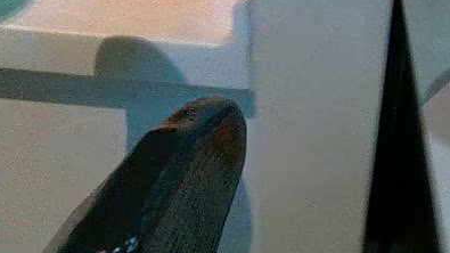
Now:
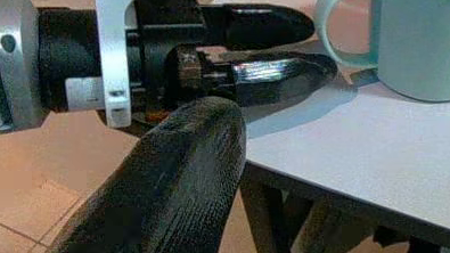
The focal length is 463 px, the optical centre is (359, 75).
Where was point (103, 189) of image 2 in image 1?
on the gripper
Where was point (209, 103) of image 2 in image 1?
on the gripper
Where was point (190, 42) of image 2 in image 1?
out of view
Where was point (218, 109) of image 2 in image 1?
on the gripper
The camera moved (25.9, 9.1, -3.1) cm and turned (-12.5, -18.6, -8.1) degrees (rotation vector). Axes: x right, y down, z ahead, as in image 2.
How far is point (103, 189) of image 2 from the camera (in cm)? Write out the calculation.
Match in image 1: it moves with the camera, so can't triangulate
Depth by eye ≈ 6.7 cm
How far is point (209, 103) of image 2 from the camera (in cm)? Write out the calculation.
Match in image 1: it moves with the camera, so can't triangulate
Depth by eye ≈ 9.5 cm
